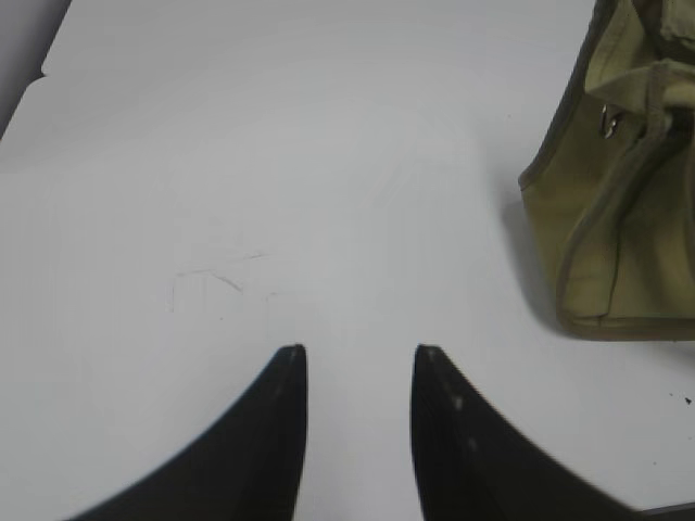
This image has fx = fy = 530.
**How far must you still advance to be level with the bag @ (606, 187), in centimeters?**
Roughly 21.4 cm ahead of the tips.

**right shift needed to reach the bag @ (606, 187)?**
Yes

